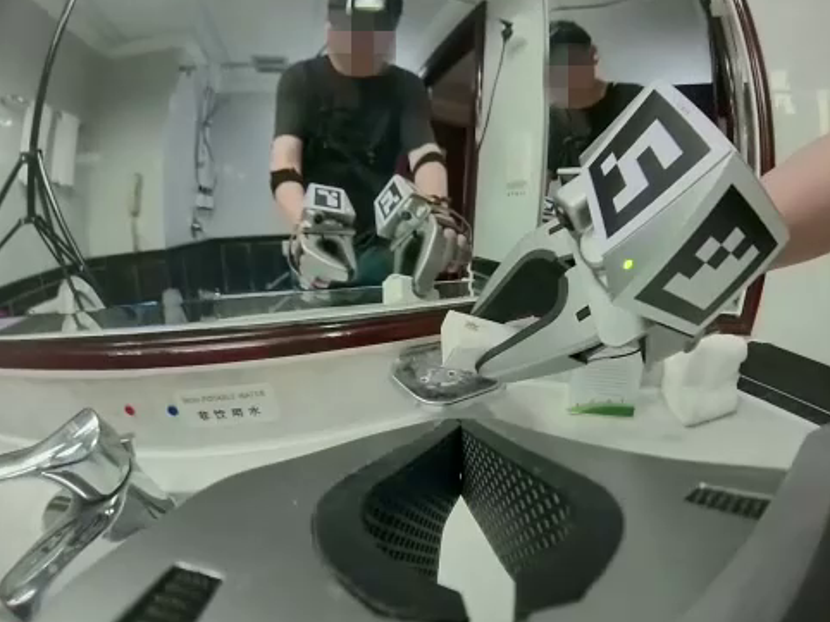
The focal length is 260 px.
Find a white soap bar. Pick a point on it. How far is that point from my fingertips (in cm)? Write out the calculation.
Where the fingertips would meet: at (472, 409), depth ≈ 11.0 cm
White soap bar: at (467, 336), depth ≈ 18.8 cm
Forward = object depth - fingertip depth = 18.8 - 11.0 = 7.8 cm
Right of the fingertips ≈ 0.1 cm
Down from the fingertips ≈ -1.9 cm
Distance = sqrt(forward^2 + right^2 + down^2) = sqrt(7.8^2 + 0.1^2 + (-1.9)^2) = 8.0 cm
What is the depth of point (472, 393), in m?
0.219
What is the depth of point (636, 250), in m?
0.080
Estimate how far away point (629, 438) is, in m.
0.249
